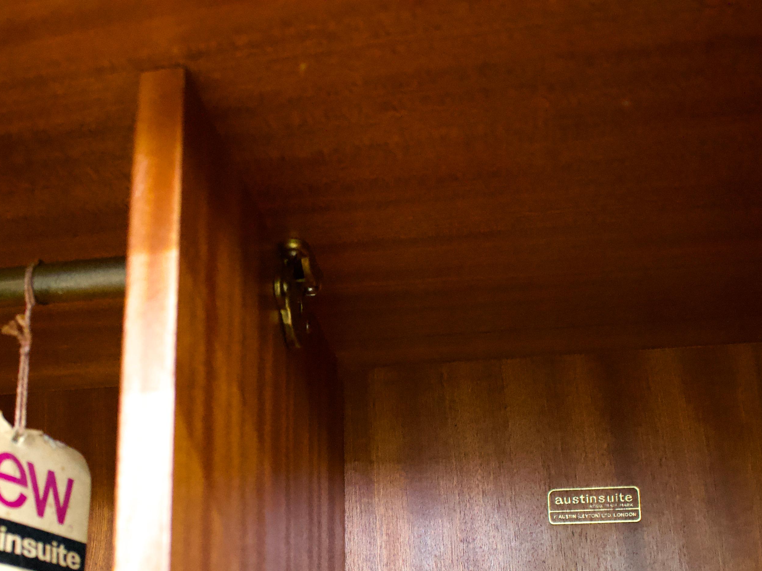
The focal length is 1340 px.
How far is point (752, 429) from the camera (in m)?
0.809
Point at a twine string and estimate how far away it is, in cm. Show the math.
Position in the image: (26, 345)
Opposite edges: (18, 439), (30, 265)
Size in the image = sqrt((30 - 18)^2 + (439 - 265)^2) = 174 px
Actual size: about 8.0 cm
Distance from the camera = focal length * actual size / size in the image = 1340 * 8.0 / 174 = 61.6 cm
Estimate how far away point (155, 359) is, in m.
0.506
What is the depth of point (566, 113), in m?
0.578
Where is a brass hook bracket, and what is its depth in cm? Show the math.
Position in the image: (296, 289)
Opposite edges: (296, 238), (296, 347)
Size in the image = 347 - 238 = 109 px
Actual size: about 5.5 cm
Distance from the camera = focal length * actual size / size in the image = 1340 * 5.5 / 109 = 67.6 cm
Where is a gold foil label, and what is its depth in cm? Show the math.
Position in the image: (594, 505)
Opposite edges: (547, 507), (641, 503)
Size in the image = sqrt((641 - 547)^2 + (507 - 503)^2) = 94 px
Actual size: about 5.7 cm
Distance from the camera = focal length * actual size / size in the image = 1340 * 5.7 / 94 = 81.3 cm
